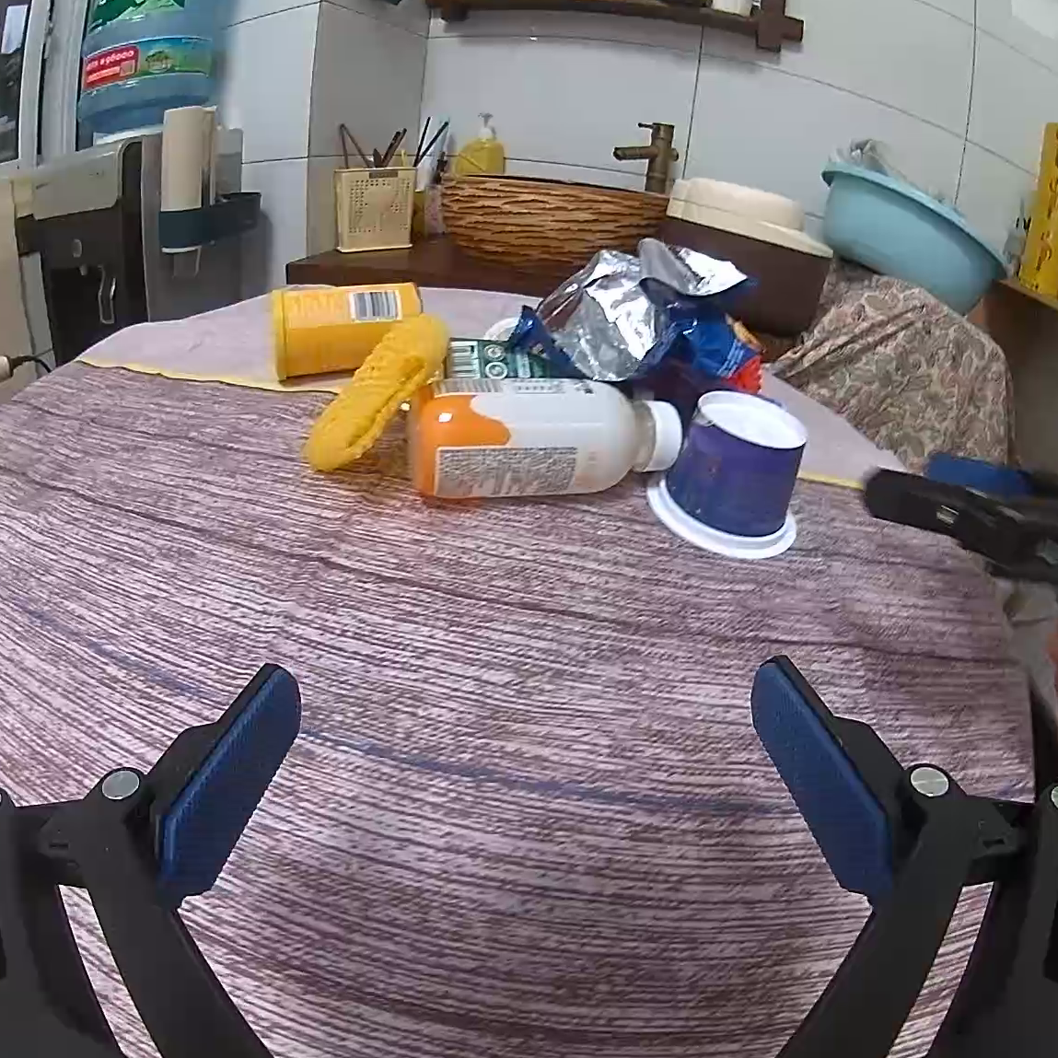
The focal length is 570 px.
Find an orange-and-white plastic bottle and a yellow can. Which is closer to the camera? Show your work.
Orange-and-white plastic bottle: at (531, 433), depth ≈ 26.3 cm
Yellow can: at (327, 329), depth ≈ 36.8 cm
Compare the depths: 26.3 < 36.8
Closer to the camera: orange-and-white plastic bottle
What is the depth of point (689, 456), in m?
0.29
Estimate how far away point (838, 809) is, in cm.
7.0
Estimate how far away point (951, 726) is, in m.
0.19
